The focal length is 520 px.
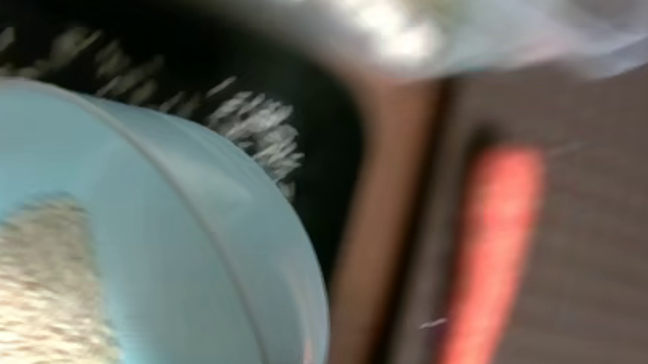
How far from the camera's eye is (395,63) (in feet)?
0.753

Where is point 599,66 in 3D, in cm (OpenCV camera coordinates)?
(14.8, -6.2, 29.6)

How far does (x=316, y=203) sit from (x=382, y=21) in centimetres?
7.8

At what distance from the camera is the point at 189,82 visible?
7.70 inches

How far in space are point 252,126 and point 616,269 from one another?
0.231m

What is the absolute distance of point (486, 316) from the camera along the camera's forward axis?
23.2 cm

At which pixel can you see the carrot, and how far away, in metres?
(489, 292), 0.231 metres

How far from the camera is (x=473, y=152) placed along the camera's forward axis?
0.843 feet

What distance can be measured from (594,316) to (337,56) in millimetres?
210

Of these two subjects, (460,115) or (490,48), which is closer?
(490,48)

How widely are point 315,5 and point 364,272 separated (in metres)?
0.114

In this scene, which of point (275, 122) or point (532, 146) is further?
point (532, 146)

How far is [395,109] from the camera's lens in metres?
0.238

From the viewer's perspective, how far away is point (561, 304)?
0.942 feet

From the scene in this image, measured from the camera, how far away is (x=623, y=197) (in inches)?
12.11

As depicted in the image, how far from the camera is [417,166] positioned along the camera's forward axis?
0.799ft

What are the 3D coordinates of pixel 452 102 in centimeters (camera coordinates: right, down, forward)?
(5.9, -3.7, 25.1)

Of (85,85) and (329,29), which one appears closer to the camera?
(85,85)
